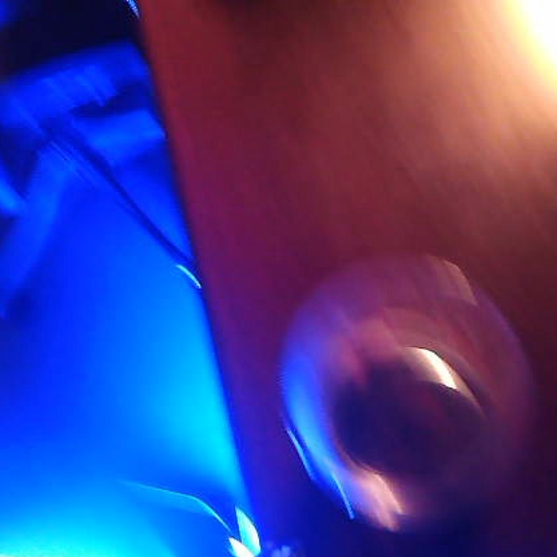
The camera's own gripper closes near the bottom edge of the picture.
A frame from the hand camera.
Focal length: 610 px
Q: How far are you from the cup @ (405, 396)? Measure from the fingertips.
A: Looks like 18.8 cm.
